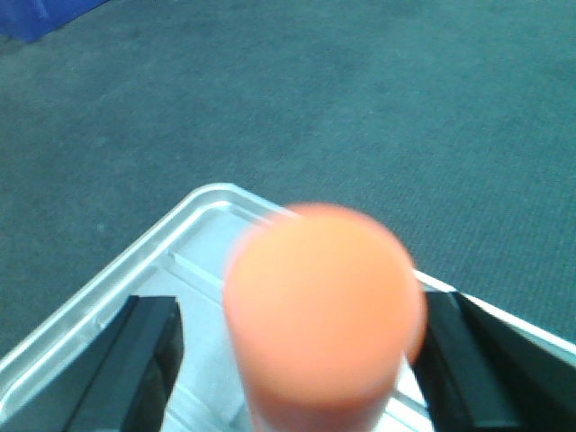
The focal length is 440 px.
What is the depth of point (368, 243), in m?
0.089
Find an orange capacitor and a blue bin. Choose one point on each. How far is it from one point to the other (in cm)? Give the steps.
Orange capacitor: pixel (325, 308), depth ~ 8.1 cm
Blue bin: pixel (27, 20), depth ~ 36.6 cm
Offset in the image plane ~ 27.7 cm
Depth offset = 36.6 - 8.1 = 28.5 cm
Distance = sqrt(offset in the image plane**2 + depth offset**2) = sqrt(27.7**2 + 28.5**2) = 39.7 cm
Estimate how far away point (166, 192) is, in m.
0.243
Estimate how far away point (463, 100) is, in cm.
27.6
